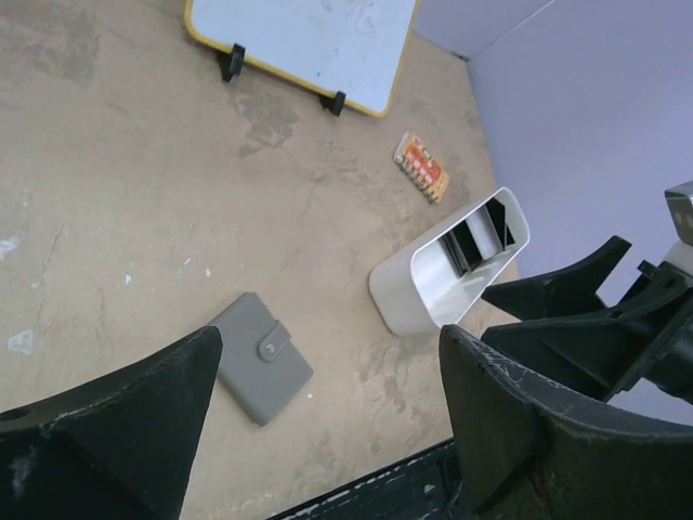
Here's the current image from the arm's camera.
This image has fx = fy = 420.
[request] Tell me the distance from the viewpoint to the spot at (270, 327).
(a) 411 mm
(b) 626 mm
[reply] a
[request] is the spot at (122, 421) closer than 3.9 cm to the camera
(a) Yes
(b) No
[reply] b
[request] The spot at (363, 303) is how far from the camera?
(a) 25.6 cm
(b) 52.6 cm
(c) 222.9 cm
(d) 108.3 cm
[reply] b
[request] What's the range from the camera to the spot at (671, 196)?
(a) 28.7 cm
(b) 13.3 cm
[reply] a
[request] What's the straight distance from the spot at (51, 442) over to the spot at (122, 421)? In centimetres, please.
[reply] 2.0 cm
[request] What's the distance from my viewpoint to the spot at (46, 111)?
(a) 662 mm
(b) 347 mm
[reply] b
